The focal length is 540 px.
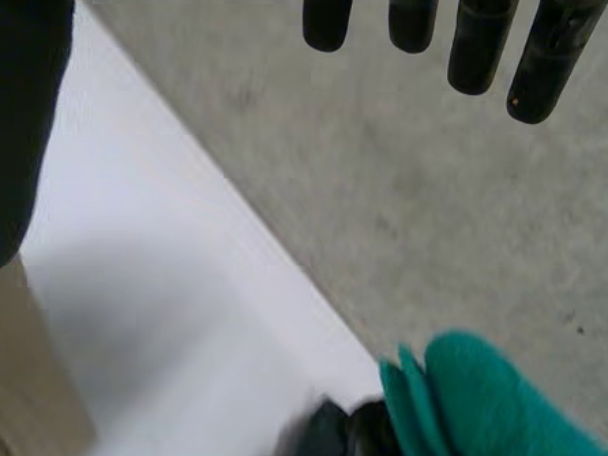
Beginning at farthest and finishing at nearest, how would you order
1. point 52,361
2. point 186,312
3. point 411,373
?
point 186,312
point 411,373
point 52,361

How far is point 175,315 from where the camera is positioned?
35.0 cm

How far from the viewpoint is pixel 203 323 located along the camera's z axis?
1.222ft

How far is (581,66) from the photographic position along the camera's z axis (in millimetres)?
531

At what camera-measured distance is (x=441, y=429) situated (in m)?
0.238

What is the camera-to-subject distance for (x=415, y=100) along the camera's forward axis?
0.565 meters

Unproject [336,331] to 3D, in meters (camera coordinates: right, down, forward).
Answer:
(0.035, 0.114, 0.590)

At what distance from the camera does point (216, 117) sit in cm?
60.4

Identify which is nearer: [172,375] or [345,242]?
[172,375]

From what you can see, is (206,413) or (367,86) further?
(367,86)

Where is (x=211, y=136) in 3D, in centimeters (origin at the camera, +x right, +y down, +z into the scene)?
(-10.4, -10.3, 60.9)

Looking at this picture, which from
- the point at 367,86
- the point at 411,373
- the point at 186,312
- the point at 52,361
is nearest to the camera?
the point at 52,361

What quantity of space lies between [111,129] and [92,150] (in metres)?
0.054

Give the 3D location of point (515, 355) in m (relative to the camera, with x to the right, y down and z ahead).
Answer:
(0.243, 0.147, 0.611)

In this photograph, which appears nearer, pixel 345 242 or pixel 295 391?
pixel 295 391

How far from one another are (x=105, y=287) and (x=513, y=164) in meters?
0.432

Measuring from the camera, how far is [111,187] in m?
0.385

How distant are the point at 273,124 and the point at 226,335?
0.283m

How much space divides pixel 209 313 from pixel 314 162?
0.261 meters

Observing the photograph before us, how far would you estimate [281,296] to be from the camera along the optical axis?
524 mm

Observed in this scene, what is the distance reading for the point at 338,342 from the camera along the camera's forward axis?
0.576 m

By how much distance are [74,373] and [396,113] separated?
1.395 ft

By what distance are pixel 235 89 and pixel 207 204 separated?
152mm
